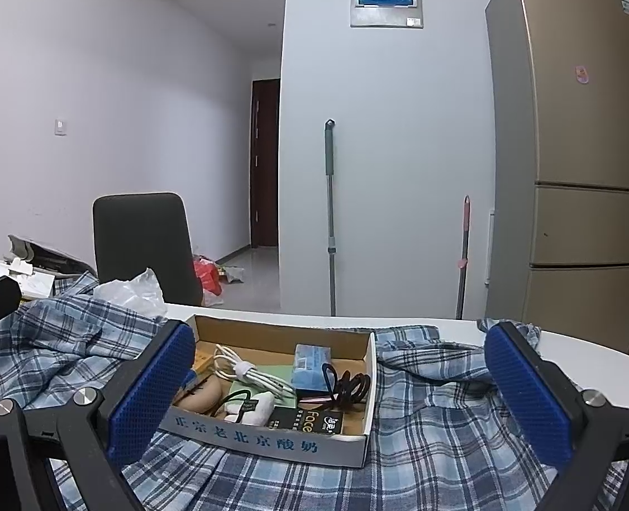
Which is nearer to us in this shot, the spot at pixel (69, 160) or the blue-and-white plaid cloth shirt at (316, 510)? Reply in plain English. The blue-and-white plaid cloth shirt at (316, 510).
Which is nearer to us in this shot, the spot at pixel (63, 160) or the spot at pixel (210, 156)? Reply in plain English. The spot at pixel (63, 160).
Which is nearer to us in this shot, the spot at pixel (525, 192) or the spot at pixel (296, 405)? Reply in plain English. The spot at pixel (296, 405).
Which is nearer to us in this shot, the spot at pixel (370, 425) or the spot at pixel (595, 353)? Reply in plain English. The spot at pixel (370, 425).
I want to know how far the spot at pixel (69, 160) is from the spot at pixel (370, 425). Reply in plain English. About 211.5 centimetres.
